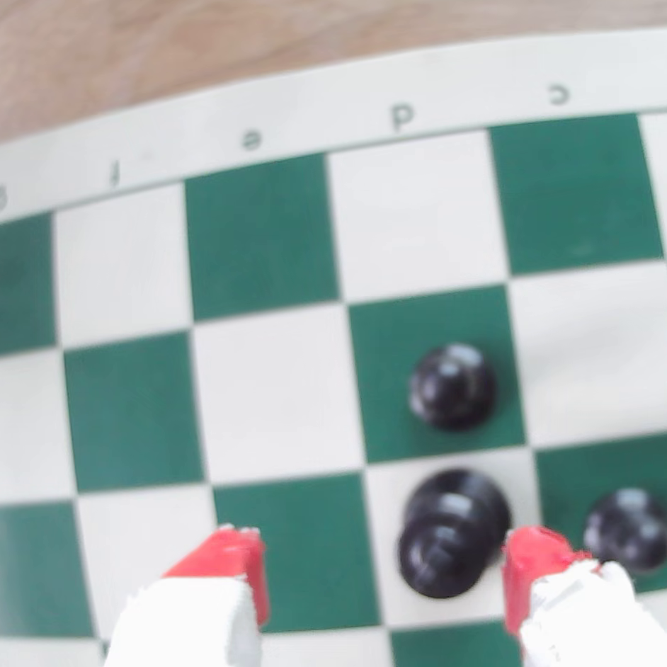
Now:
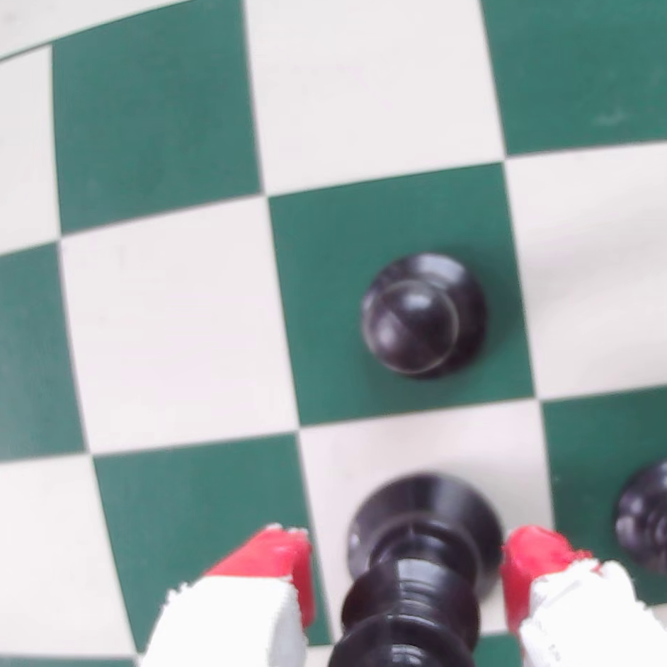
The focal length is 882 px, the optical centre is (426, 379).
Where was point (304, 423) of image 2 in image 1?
[368, 462]
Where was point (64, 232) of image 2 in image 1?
[195, 322]
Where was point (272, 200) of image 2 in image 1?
[349, 306]
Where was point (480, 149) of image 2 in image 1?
[491, 271]
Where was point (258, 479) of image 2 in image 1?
[334, 503]
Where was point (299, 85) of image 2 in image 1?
[368, 227]
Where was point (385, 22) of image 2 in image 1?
[428, 183]
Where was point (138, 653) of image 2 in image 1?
hidden
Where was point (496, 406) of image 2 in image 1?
[502, 450]
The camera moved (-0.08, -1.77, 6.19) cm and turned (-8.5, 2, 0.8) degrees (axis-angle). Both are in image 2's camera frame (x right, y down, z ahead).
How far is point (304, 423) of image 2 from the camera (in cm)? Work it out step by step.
Match in image 1: (368, 462)
Lens distortion: small
With the camera's turn undone = (368, 462) rotated by (8.5, -2, -0.8) degrees = (337, 332)
Disparity in y = 332 - 423 = -91 px
Pixels from centre = 332 - 379 = -47 px
Depth = (focal length · move down - pixels from centre · move ahead) / disparity = (882 · (-1.77) - (-47) · 6.19) / (-91) = (-1561.14 - (-290.93)) / (-91) = -1270.21 / (-91) = 14.0 cm
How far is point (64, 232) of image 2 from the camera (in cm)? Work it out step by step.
Match in image 1: (195, 322)
Lens distortion: too large to triangulate
Estimated depth ≈ 13.8 cm
